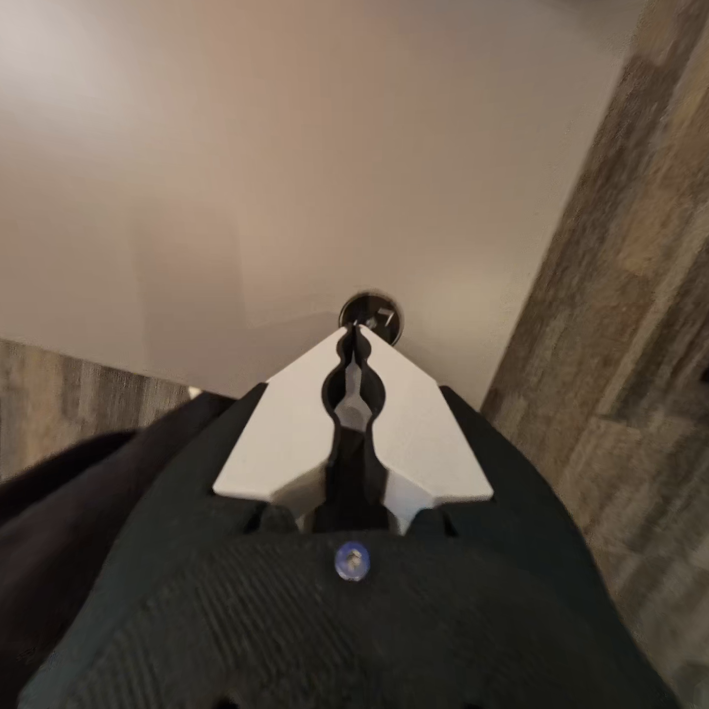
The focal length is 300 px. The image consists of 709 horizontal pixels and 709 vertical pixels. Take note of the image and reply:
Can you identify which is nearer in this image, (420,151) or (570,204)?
(420,151)

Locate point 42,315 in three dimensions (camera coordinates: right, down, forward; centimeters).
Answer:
(-16.3, -2.0, 15.5)

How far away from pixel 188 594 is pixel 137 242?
0.528ft

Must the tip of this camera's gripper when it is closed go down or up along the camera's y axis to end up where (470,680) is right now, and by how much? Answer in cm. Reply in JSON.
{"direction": "down", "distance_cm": 5.6}

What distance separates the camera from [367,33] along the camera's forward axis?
0.132 m

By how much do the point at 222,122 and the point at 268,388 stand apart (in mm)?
131

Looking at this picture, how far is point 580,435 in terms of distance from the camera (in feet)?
3.569

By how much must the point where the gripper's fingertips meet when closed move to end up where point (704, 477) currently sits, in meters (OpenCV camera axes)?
(1.336, 0.483, 0.982)

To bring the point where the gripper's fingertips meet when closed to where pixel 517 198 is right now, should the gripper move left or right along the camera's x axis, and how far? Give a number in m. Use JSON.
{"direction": "right", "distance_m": 0.081}

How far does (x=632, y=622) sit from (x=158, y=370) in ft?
6.955

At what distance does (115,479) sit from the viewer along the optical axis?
206mm

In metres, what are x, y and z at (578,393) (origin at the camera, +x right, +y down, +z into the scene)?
(0.787, 0.136, 1.047)

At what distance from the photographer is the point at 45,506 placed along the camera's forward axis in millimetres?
254

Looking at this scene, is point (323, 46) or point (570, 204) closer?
point (323, 46)

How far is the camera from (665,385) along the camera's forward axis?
1.045m

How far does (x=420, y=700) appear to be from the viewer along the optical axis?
0.037 meters

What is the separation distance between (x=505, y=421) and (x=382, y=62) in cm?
113.8

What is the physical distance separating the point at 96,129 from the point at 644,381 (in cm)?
146.2

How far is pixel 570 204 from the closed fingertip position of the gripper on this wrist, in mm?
1088

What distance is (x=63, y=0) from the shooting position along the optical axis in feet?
0.411

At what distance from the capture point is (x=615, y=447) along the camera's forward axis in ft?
3.612

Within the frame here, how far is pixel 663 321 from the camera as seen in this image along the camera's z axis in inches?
39.03

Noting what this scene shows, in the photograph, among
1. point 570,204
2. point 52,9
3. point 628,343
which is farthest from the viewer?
point 628,343

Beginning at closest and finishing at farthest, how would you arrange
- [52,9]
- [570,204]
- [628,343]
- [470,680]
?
[470,680]
[52,9]
[570,204]
[628,343]

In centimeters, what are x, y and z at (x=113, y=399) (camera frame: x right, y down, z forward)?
(-82.6, 15.5, 102.2)

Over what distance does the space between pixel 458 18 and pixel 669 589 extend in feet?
6.810

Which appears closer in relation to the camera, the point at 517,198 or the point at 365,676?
the point at 365,676
